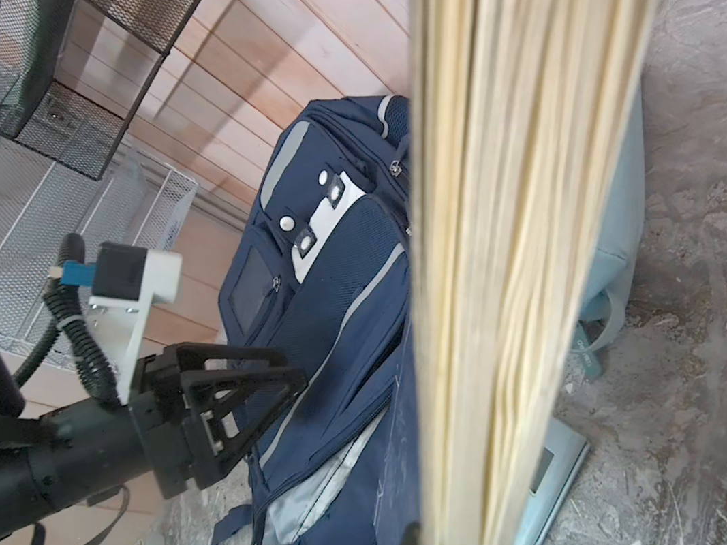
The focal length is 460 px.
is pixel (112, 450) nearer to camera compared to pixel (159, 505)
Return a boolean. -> true
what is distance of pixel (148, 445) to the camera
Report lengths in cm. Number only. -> 29.2
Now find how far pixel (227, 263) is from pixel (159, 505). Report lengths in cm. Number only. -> 43.0
